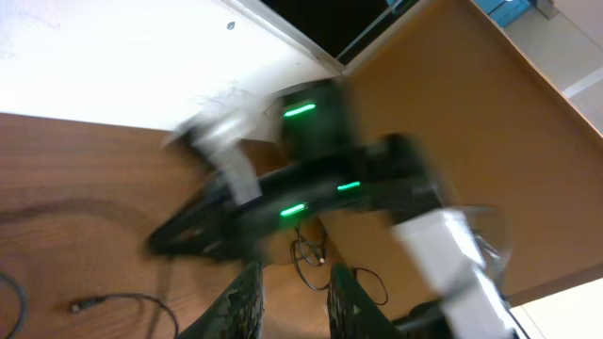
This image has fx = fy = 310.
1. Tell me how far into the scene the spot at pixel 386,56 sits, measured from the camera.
That's 1026 mm.
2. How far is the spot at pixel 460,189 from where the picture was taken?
Somewhere near 914 mm.
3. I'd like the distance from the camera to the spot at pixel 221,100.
About 804 mm.
